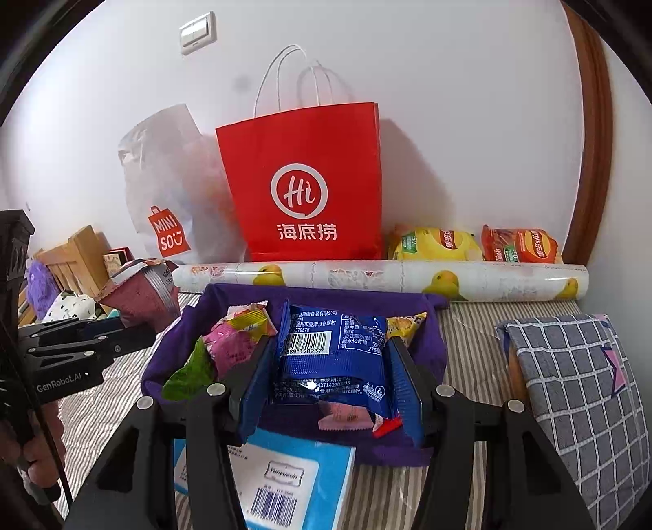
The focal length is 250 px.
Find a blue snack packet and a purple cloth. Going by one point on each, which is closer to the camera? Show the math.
Blue snack packet: pixel (329, 354), depth: about 10.2 cm
Purple cloth: pixel (295, 420), depth: about 22.5 cm
Depths: 10.2 < 22.5
Closer: blue snack packet
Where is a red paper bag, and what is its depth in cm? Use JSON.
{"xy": [302, 170], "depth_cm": 31.4}
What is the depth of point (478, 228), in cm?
43.3
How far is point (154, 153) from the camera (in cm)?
28.0
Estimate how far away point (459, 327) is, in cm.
30.7
